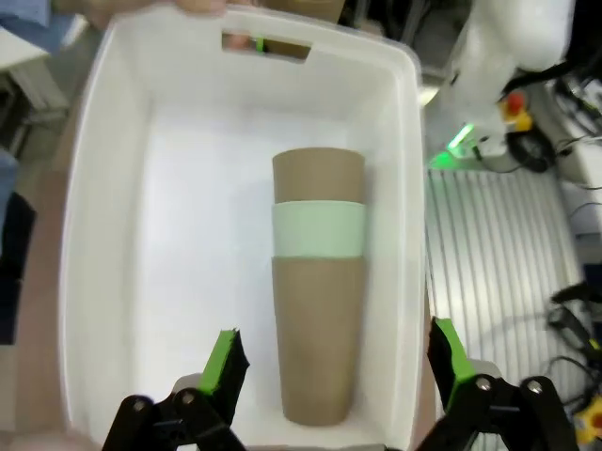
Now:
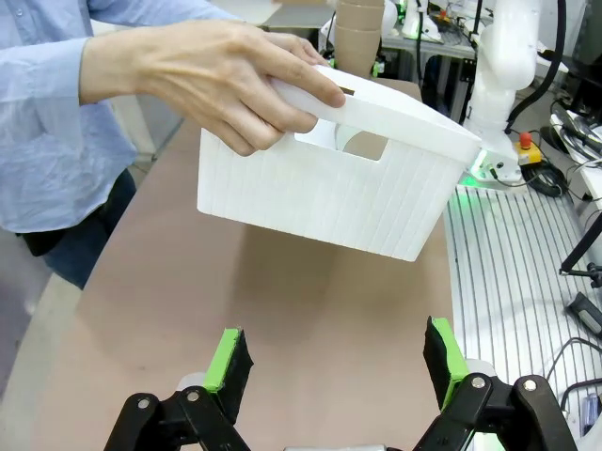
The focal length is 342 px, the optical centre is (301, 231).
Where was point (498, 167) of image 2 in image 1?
[481, 142]
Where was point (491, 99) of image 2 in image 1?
[489, 67]
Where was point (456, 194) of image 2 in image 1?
[429, 178]
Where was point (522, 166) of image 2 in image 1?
[507, 135]
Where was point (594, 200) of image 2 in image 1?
[588, 189]
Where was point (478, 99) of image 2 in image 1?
[470, 65]
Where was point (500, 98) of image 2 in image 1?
[501, 67]
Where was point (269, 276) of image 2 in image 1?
hidden
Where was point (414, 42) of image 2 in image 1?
out of view
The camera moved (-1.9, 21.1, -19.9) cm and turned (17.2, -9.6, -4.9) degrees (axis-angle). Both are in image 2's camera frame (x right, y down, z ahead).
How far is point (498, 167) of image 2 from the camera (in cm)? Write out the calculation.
Same point in image 1: (481, 142)
Lens distortion: too large to triangulate
Depth by eye ≈ 82.8 cm
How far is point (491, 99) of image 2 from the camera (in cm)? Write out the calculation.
Same point in image 1: (489, 67)
Lens distortion: too large to triangulate
Depth by eye ≈ 70.5 cm
